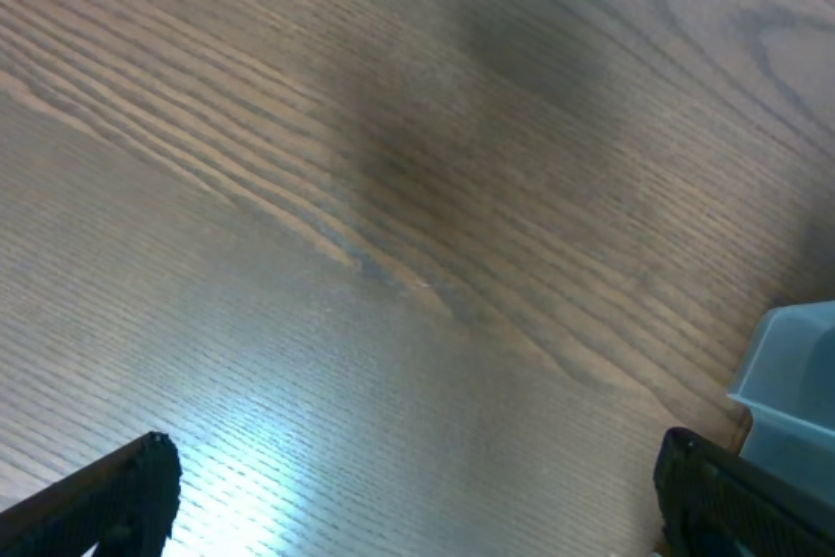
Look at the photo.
left/right distance from the fingertips to the container seen at (814, 386)
=> It's 19.4 cm to the right.
How far forward until the jaws are level with the container seen at (814, 386)?
=> Roughly 12.0 cm ahead of the tips.
